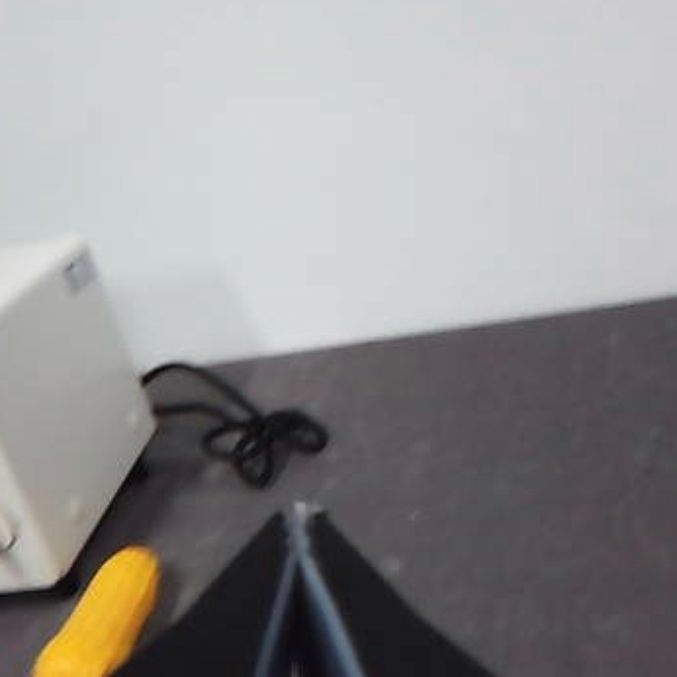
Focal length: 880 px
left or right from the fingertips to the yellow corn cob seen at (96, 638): left
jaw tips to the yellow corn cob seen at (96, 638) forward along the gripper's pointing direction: 290 millimetres
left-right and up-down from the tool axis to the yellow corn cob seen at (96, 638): 116 millimetres to the left, 252 millimetres down
